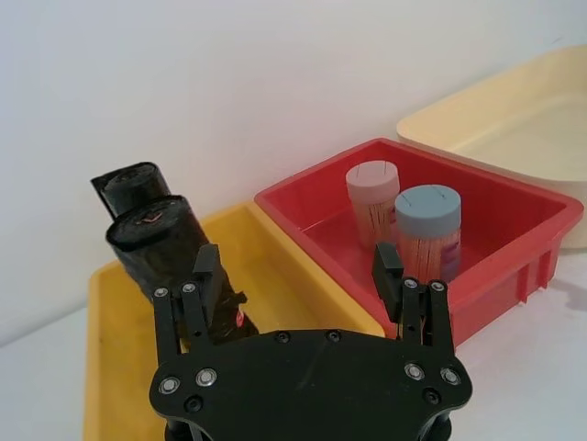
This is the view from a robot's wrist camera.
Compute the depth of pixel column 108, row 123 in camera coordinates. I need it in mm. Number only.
367
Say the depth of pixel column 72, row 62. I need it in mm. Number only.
330
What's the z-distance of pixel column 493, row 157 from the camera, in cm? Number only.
52.6
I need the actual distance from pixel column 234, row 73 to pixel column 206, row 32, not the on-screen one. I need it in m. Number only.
0.049
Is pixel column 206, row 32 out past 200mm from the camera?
yes
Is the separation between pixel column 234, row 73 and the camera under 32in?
yes
